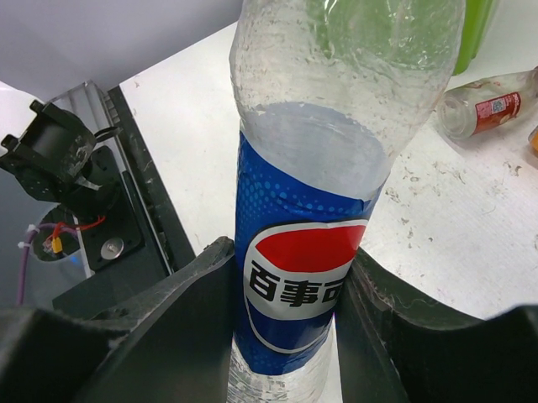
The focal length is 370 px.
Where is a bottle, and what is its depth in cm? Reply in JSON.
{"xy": [494, 100], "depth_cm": 38.2}
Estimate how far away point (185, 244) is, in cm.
43.4
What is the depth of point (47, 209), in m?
0.511
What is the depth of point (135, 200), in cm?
48.1
